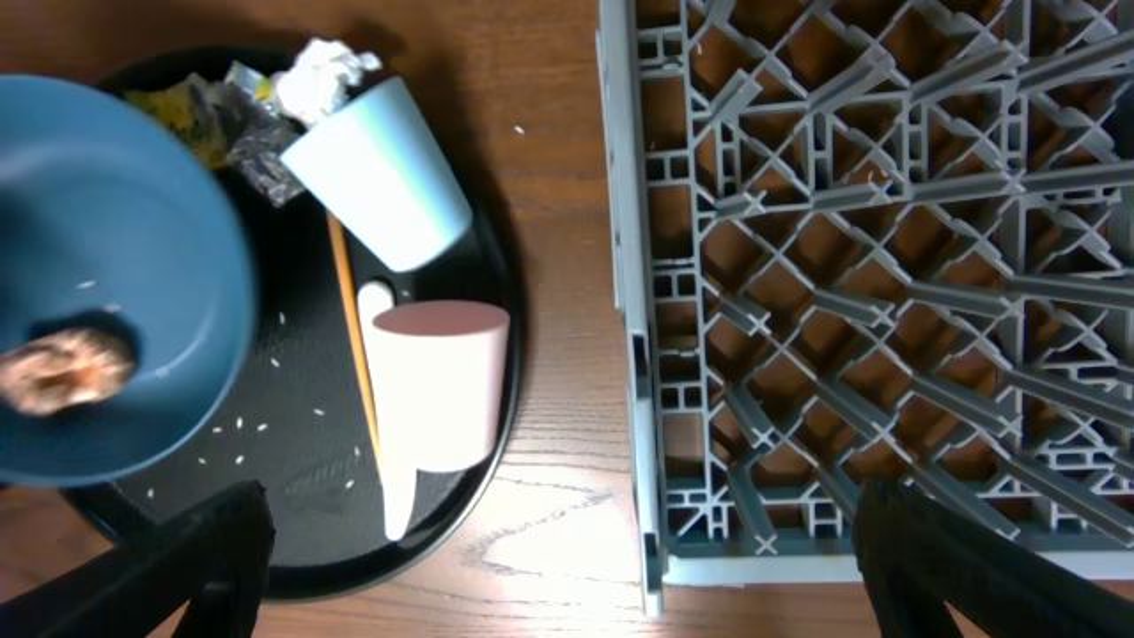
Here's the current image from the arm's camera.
> Determine the vector, in centimeters, from the camera's origin to the cup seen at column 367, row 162, with components along x right, y down, z forward.
(-10.1, -8.0, 29.8)
